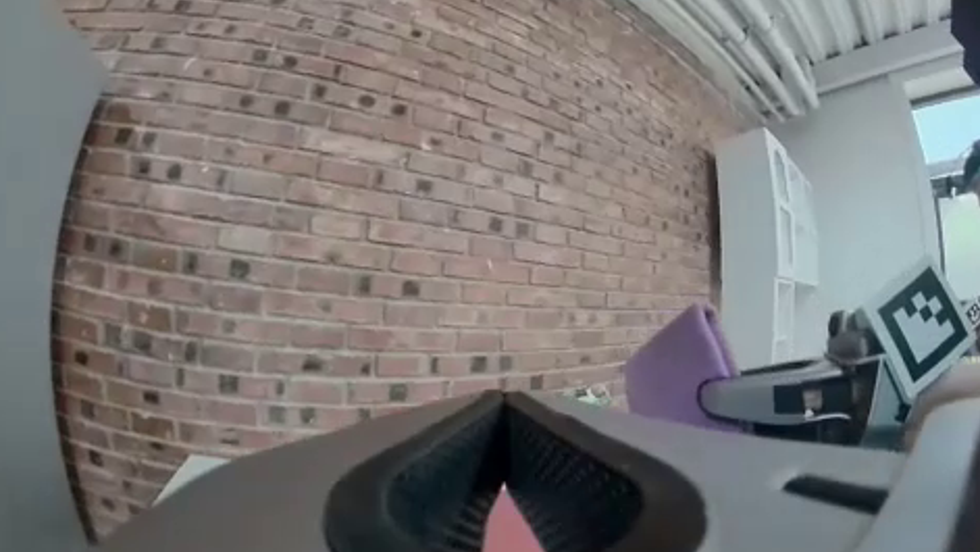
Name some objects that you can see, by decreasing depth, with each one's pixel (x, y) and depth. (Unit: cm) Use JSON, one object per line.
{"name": "white cabinet", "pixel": [768, 232], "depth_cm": 104.5}
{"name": "purple chair", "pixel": [664, 380], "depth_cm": 23.1}

